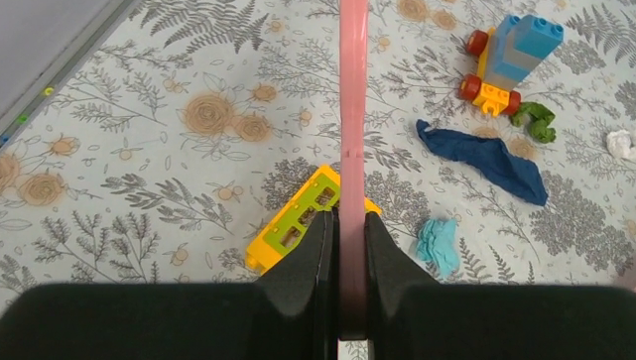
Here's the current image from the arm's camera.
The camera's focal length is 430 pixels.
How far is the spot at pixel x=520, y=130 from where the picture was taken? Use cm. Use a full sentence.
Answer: The estimated depth of the spot at pixel x=520, y=130 from the camera is 44.5 centimetres.
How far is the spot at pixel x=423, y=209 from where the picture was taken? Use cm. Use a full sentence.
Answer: The estimated depth of the spot at pixel x=423, y=209 from the camera is 39.7 centimetres.
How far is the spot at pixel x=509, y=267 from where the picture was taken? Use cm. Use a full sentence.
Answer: The estimated depth of the spot at pixel x=509, y=267 from the camera is 39.0 centimetres.
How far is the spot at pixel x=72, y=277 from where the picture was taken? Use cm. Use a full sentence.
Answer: The estimated depth of the spot at pixel x=72, y=277 from the camera is 33.8 centimetres.
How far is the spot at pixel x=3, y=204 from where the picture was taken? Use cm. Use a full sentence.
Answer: The estimated depth of the spot at pixel x=3, y=204 from the camera is 34.9 centimetres.
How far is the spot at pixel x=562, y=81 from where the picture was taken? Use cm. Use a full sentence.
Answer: The estimated depth of the spot at pixel x=562, y=81 from the camera is 48.0 centimetres.
